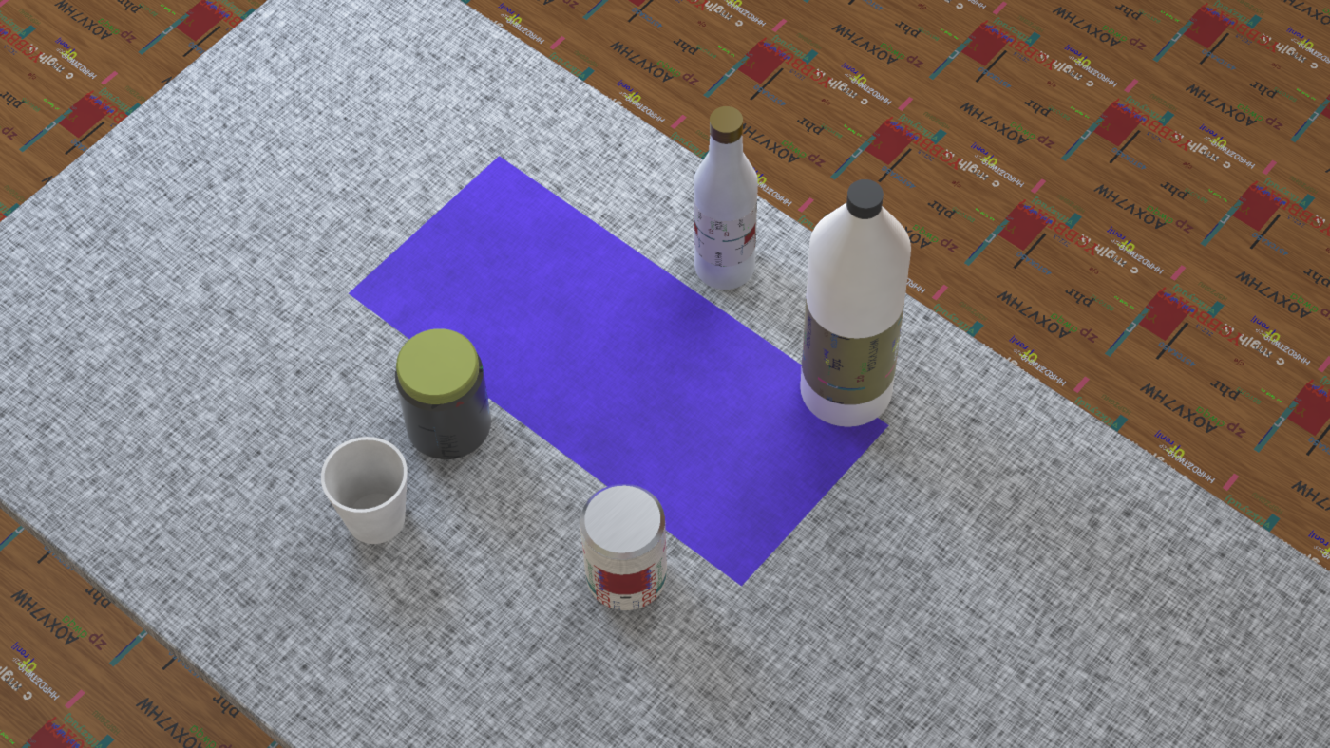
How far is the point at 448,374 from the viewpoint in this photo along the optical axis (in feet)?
6.64

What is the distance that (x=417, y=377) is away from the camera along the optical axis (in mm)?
2023

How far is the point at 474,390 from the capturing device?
2.04 metres

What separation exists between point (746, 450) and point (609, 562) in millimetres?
227

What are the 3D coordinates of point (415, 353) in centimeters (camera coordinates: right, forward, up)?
(-22.6, 203.6, 1.9)

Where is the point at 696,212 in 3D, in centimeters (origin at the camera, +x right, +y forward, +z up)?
(3.0, 212.4, 15.3)

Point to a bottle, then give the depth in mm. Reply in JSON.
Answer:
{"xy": [854, 308], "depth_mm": 1949}

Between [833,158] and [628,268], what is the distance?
42.72 inches

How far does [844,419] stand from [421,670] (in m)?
0.46

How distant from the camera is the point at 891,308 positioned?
1967mm

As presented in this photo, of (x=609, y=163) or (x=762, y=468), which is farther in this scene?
(x=609, y=163)

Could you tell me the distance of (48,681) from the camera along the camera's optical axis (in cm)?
283.7

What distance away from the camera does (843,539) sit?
6.750 feet

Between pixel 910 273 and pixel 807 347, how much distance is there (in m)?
1.11

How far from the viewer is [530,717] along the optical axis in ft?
6.47

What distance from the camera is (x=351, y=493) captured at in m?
2.07

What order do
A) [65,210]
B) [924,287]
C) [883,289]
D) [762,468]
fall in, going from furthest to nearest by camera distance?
[924,287], [65,210], [762,468], [883,289]

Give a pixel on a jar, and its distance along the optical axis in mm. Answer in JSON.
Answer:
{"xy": [443, 394], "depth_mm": 2013}

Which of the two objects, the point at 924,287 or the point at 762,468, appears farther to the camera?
the point at 924,287
